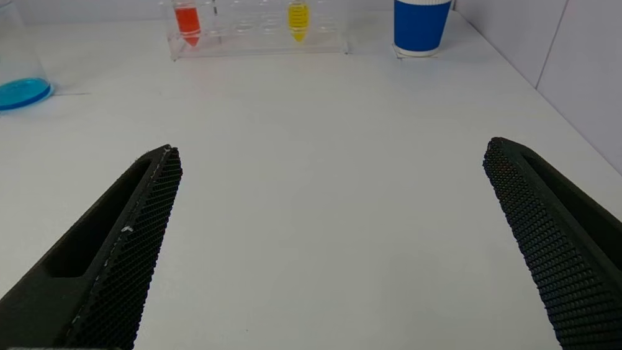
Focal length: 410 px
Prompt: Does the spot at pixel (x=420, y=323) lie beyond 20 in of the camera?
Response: no

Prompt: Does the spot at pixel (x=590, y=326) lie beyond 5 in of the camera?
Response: no

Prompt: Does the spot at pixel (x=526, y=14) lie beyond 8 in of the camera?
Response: yes

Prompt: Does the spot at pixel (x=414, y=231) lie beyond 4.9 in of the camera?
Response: yes

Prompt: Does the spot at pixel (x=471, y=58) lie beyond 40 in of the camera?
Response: no

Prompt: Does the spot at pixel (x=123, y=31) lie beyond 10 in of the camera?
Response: yes

